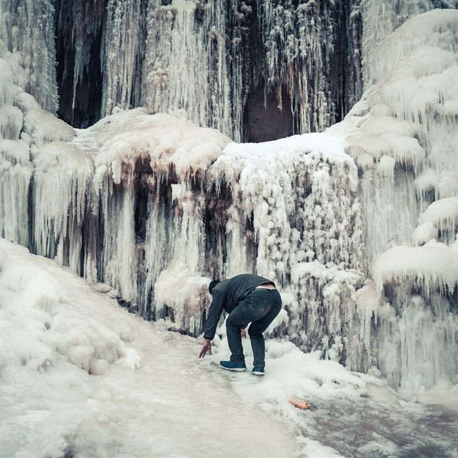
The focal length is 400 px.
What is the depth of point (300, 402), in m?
3.779
